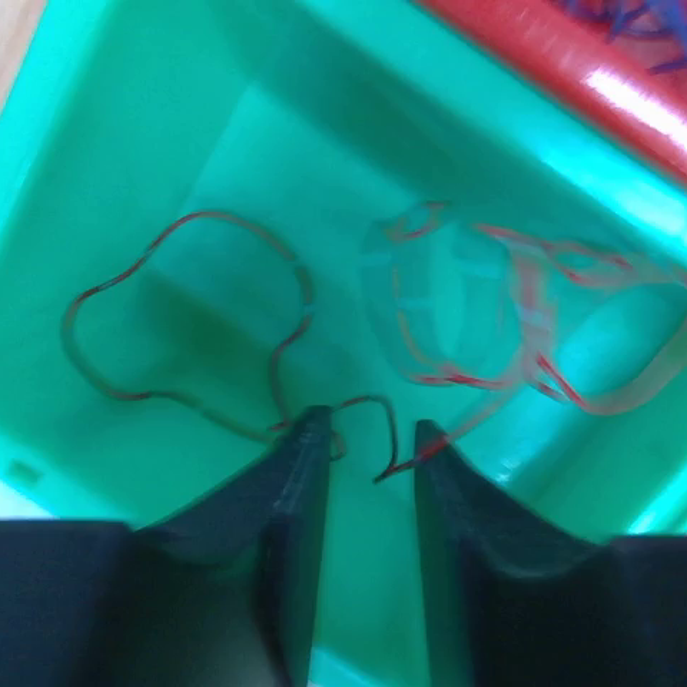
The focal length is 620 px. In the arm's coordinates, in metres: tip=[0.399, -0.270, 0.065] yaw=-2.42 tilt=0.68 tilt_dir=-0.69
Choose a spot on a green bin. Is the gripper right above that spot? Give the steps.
Green bin: at (302, 113)
Spot straight below the gripper: (393, 380)
Error right in the picture: about -0.026 m
Error up in the picture: about 0.079 m
Picture right, in the arm's axes = (cos(yaw), sin(yaw)) = (cos(-2.42), sin(-2.42)) = (-0.751, -0.661)
Picture up, in the arm's axes = (-sin(yaw), cos(yaw)) = (0.661, -0.751)
Move = error right * picture right + error up * picture up = -0.026 * (-0.751, -0.661) + 0.079 * (0.661, -0.751) = (0.072, -0.042) m
Goal = tip + move = (0.399, -0.270) + (0.072, -0.042) = (0.471, -0.312) m
Distance to move = sqrt(0.072^2 + (-0.042)^2) = 0.083 m
Lined up (within 0.02 m)? 0.083 >= 0.02, so no
